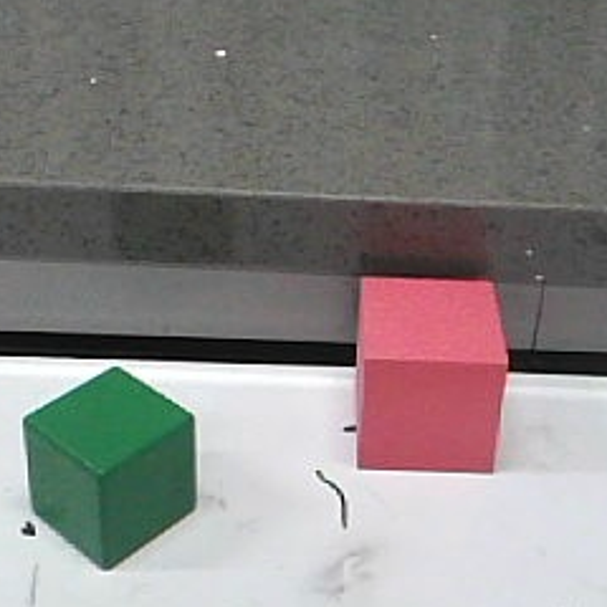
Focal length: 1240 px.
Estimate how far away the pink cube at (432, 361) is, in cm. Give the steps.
True size ~ 8.2 cm
Edges: (432, 279), (432, 469)
Apparent size = 469 - 279 = 190 px
Distance from the camera = focal length * true size / apparent size = 1240 * 8.2 / 190 = 53.5 cm
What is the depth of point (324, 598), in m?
0.474
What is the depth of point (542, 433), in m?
0.560
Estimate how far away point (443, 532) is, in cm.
50.6
